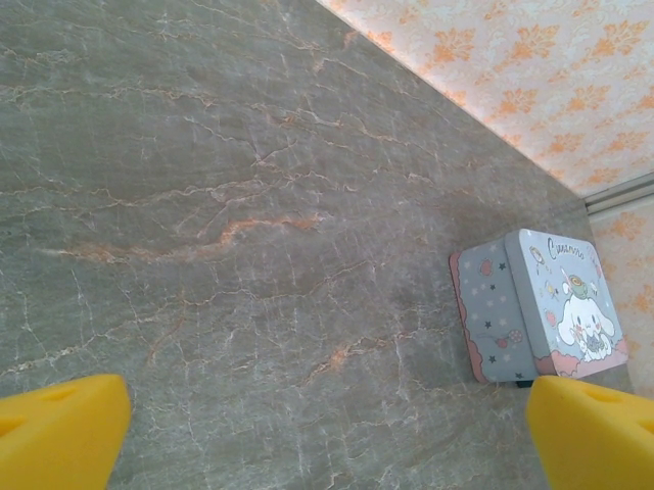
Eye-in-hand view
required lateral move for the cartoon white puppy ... Right.
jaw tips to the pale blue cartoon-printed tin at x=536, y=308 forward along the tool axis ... 20.2cm.
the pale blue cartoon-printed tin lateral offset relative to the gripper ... 17.0cm to the right.
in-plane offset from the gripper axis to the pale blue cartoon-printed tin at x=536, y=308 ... 17.0cm to the right / 11.5cm down.
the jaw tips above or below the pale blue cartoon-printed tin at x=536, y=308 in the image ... Below.
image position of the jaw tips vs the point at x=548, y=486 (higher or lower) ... Higher.
